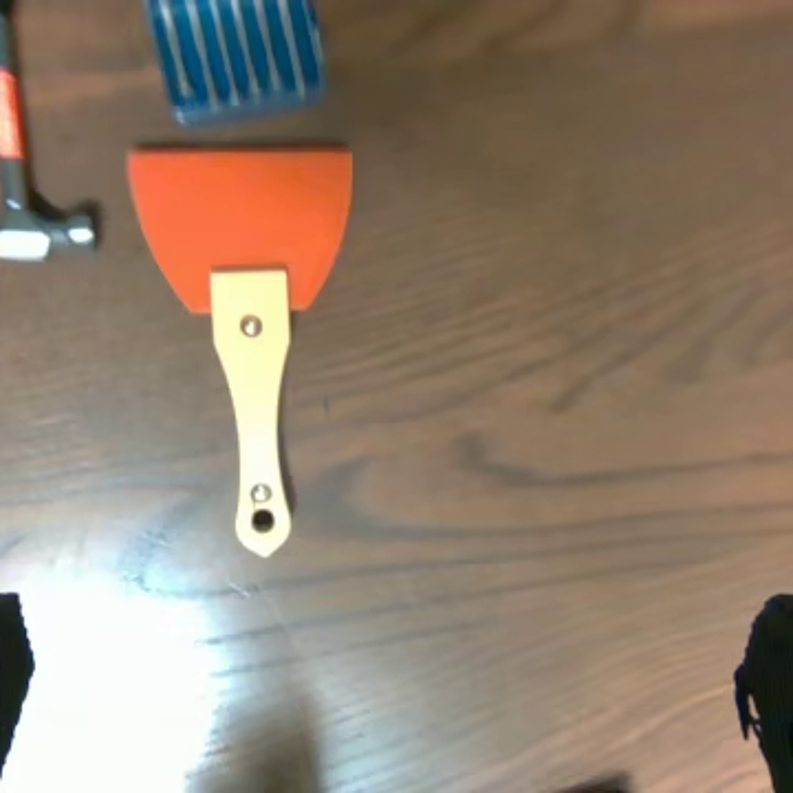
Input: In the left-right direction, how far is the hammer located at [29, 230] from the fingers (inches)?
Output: 5.6in left
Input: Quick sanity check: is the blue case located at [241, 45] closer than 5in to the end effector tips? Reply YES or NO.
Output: NO
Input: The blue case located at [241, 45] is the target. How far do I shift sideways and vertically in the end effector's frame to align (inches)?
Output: 2.2in left, 3.2in up
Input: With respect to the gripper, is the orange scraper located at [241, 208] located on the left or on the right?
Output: left
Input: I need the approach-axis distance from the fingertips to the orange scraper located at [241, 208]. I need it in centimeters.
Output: 24.6cm
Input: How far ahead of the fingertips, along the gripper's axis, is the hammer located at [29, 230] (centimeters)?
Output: 22.9cm
